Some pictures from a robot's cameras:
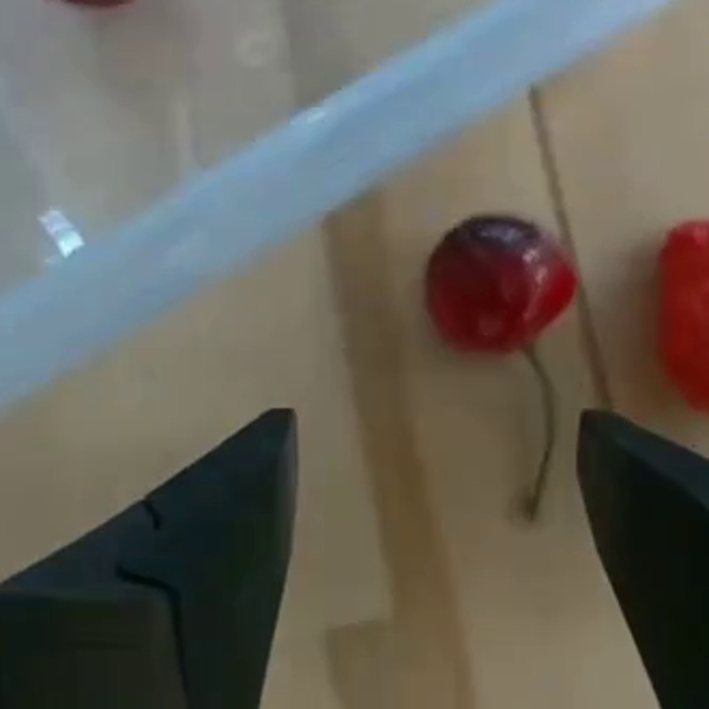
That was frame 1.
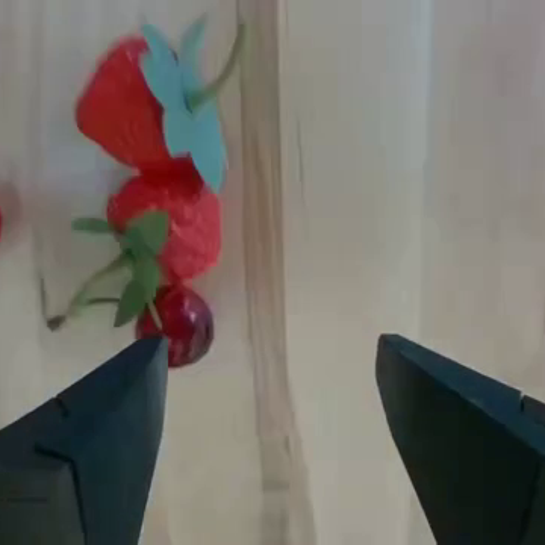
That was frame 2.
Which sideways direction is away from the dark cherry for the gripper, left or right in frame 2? Right.
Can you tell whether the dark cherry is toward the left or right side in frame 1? Right.
